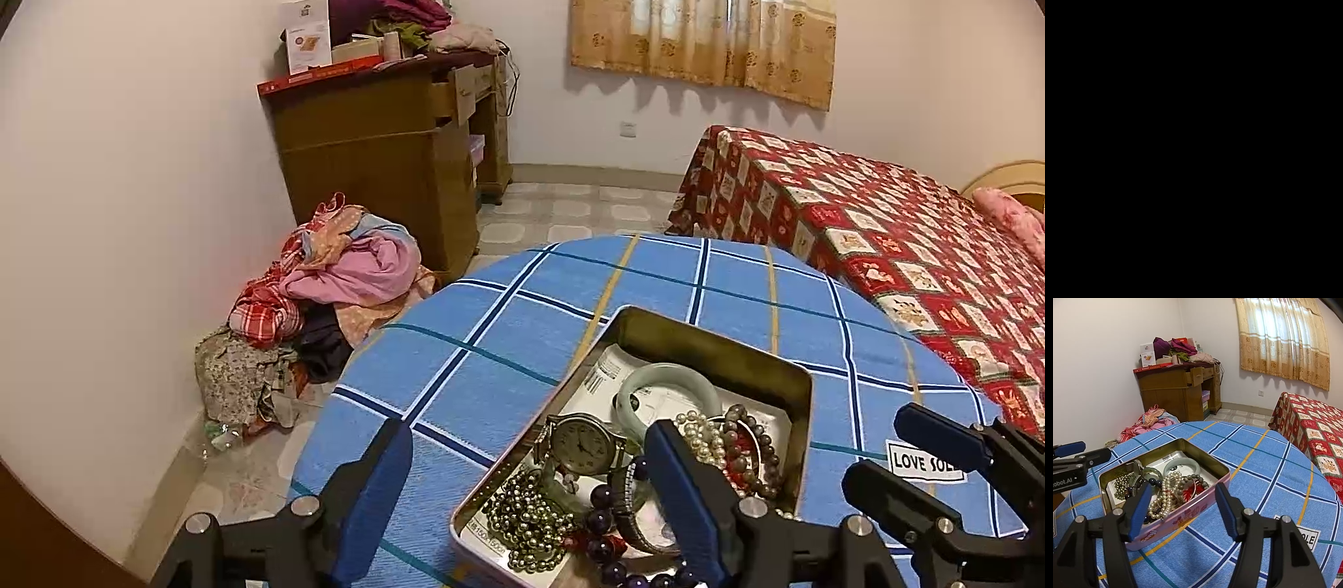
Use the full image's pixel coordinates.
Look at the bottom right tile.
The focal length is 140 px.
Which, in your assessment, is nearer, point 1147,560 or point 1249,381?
point 1147,560

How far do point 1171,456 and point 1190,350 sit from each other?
5.073 feet

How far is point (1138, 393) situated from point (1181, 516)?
4.798ft

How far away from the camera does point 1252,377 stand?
6.003ft

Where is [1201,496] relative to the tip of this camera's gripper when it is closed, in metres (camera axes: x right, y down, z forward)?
(0.020, 0.028, 0.048)

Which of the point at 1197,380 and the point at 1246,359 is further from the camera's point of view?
the point at 1246,359

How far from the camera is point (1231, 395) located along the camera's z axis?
2160mm

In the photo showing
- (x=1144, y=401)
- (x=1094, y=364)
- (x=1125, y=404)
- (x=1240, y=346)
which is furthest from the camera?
(x=1240, y=346)

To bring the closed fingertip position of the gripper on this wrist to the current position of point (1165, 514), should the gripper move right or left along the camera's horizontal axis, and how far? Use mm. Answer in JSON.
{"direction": "left", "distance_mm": 23}

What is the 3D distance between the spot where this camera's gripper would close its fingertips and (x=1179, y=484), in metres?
0.09

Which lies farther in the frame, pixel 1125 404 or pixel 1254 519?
pixel 1125 404

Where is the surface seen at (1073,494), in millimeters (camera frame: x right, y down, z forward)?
(-270, 112, 189)

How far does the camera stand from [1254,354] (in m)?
1.56

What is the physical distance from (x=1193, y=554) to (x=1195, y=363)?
1.42 m

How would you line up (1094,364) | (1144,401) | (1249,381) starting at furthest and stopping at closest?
1. (1249,381)
2. (1144,401)
3. (1094,364)

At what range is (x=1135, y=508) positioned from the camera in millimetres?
73

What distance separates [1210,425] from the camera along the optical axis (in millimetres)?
424

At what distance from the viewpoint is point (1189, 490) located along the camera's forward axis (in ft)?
0.74

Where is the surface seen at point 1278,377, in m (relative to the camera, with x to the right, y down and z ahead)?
(1.247, -0.990, 1.635)

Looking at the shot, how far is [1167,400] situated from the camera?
4.169ft

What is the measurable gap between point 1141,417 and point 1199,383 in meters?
0.68

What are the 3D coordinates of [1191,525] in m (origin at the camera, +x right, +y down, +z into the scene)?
(-0.007, 0.122, 0.177)

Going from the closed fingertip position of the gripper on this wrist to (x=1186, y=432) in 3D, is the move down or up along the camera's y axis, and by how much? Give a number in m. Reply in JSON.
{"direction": "up", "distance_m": 0.073}

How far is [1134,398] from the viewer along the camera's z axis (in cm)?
129.1

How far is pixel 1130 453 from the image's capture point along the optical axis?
32.0 centimetres

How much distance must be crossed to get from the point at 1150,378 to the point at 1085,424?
2.476ft

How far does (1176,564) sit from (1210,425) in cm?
37.4
